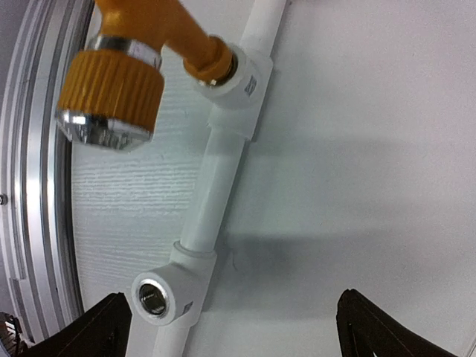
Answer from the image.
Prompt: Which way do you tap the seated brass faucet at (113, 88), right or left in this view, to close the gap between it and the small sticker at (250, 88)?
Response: Right

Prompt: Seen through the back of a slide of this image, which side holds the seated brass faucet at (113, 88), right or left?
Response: Right

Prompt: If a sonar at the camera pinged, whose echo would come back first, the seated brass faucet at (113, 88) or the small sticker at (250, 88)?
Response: The seated brass faucet

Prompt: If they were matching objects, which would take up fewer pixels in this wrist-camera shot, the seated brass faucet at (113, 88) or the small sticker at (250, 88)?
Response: The small sticker

